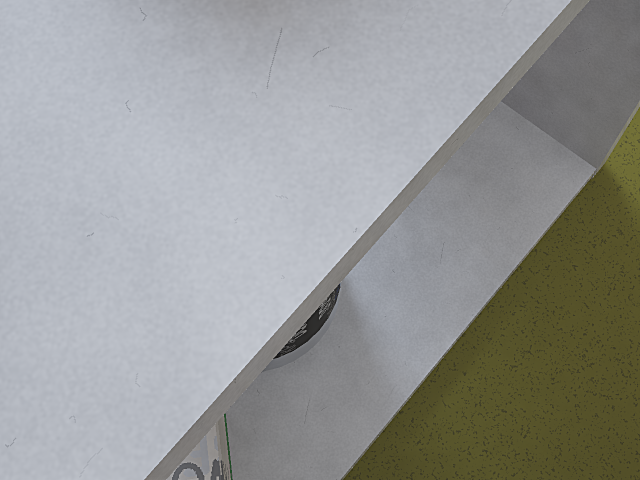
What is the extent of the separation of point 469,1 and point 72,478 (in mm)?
80

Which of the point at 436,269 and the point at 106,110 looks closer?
the point at 106,110

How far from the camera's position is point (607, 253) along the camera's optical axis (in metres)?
0.393

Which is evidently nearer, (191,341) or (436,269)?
(191,341)

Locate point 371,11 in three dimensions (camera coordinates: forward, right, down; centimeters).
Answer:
(13.5, 0.7, -3.1)

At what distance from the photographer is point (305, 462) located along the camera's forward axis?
0.356m

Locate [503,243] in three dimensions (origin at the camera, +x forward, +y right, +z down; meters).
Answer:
(0.385, 0.071, 0.001)

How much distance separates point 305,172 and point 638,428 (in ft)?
0.926

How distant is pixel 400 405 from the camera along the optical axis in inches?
14.28

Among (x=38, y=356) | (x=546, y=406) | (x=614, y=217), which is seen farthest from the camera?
(x=614, y=217)

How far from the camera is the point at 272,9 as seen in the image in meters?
0.135

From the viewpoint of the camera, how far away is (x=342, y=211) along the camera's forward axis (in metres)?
0.124

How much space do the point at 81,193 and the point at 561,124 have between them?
294mm

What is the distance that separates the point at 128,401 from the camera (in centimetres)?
11.6

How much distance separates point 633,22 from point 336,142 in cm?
21.8

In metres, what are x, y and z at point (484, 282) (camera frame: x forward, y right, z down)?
(0.379, 0.063, 0.016)

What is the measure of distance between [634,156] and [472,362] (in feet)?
0.369

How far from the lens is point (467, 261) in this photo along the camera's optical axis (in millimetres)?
382

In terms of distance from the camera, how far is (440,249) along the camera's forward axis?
15.12 inches

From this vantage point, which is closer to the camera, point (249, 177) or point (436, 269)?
point (249, 177)

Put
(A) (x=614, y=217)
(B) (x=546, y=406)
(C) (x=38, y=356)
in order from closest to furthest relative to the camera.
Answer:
1. (C) (x=38, y=356)
2. (B) (x=546, y=406)
3. (A) (x=614, y=217)

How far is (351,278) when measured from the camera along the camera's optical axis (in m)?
0.380

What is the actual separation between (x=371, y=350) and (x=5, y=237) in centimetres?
25.7
